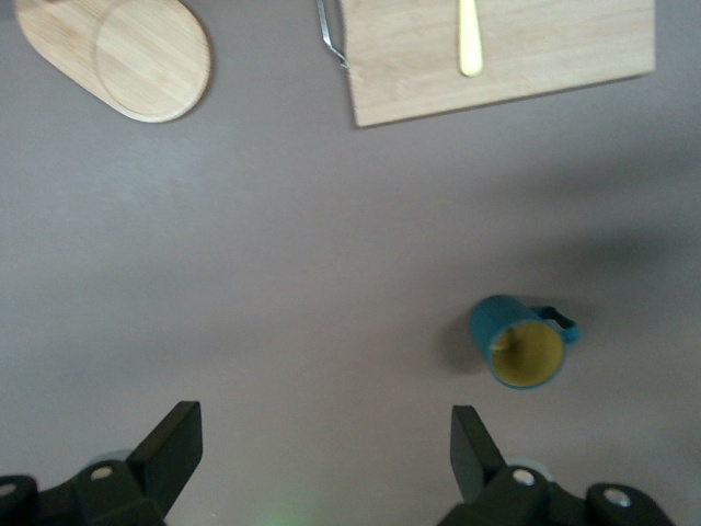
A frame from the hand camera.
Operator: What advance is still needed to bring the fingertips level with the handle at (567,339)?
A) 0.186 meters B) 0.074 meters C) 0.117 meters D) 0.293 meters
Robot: D
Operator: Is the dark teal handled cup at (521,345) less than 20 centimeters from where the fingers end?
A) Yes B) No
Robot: B
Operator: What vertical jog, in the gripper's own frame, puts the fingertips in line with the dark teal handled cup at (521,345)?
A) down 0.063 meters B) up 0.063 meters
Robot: A
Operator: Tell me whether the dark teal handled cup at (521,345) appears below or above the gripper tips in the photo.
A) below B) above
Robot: B
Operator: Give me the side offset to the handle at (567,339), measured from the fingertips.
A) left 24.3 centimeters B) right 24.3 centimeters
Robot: B
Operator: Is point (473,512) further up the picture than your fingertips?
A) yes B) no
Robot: B
